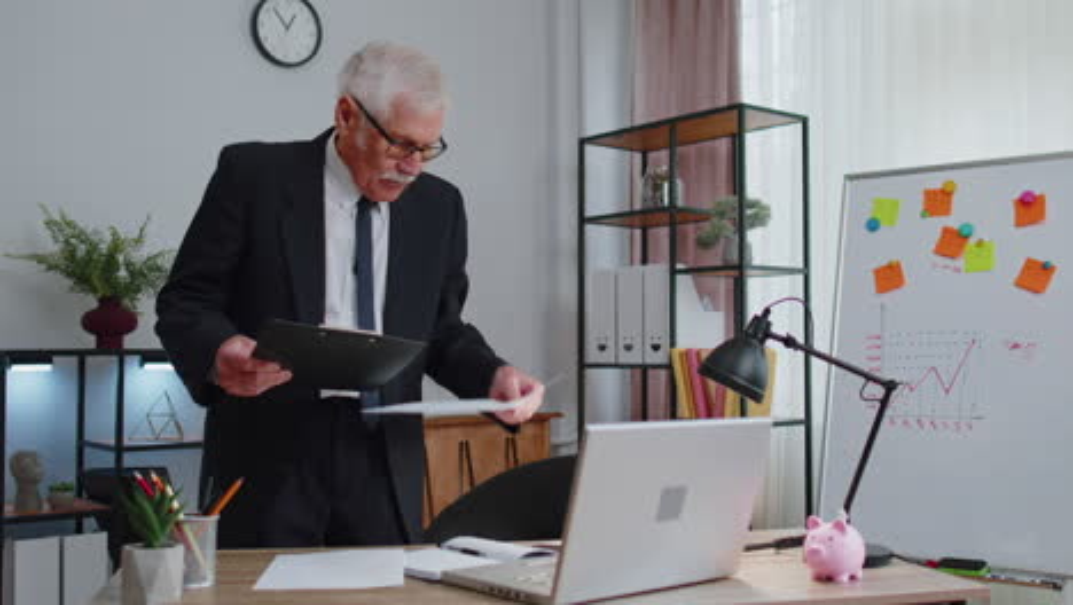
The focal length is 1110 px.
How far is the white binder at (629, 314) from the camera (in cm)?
412.1
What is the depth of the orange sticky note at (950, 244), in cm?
303.7
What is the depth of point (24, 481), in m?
3.18
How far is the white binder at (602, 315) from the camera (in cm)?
424.2
